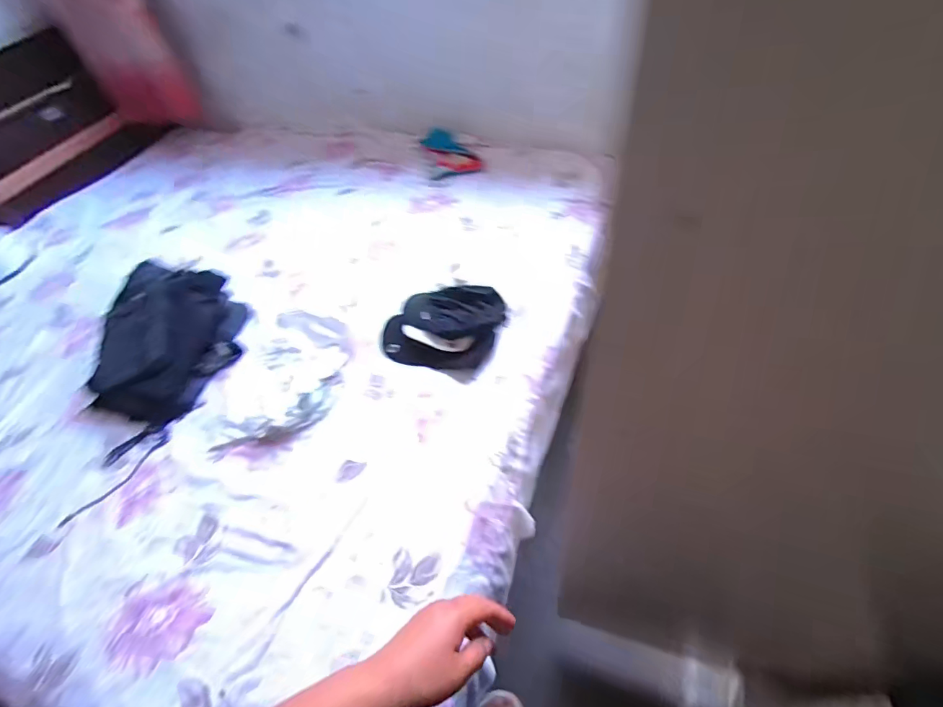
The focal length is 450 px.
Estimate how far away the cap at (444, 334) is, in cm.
108.7
